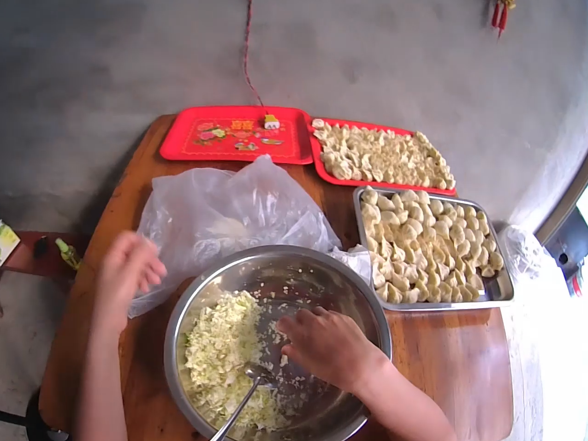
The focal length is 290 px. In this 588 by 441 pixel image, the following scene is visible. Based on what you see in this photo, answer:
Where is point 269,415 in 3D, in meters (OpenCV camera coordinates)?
(-0.019, 0.252, 0.306)

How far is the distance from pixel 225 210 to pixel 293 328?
27.5cm

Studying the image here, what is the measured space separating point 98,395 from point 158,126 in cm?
69.3

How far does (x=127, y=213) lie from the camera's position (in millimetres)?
511

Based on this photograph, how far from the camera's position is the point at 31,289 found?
1.043 m

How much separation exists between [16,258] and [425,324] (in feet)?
3.772

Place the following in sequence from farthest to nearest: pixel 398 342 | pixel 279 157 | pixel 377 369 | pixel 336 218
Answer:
pixel 279 157 > pixel 336 218 > pixel 398 342 > pixel 377 369

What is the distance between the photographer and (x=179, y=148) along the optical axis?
0.643m

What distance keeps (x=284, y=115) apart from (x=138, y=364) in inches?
27.58

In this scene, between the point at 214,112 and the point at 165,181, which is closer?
the point at 165,181

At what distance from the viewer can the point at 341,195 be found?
0.603m

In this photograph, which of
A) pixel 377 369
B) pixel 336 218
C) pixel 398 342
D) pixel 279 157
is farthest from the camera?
pixel 279 157

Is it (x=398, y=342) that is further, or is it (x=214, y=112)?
(x=214, y=112)

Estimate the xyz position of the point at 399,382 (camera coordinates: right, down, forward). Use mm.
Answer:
(117, 159, 245)

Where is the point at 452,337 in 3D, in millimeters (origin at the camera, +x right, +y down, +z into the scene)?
(291, 191, 414)

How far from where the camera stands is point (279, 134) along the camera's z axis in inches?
28.74

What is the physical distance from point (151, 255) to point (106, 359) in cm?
14.0

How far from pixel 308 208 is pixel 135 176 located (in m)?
0.407

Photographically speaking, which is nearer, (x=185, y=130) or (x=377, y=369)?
(x=377, y=369)

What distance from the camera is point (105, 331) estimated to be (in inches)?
9.45

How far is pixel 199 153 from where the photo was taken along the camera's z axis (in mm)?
643

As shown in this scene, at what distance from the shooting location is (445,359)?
1.277ft

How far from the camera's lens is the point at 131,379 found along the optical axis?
31.8 cm
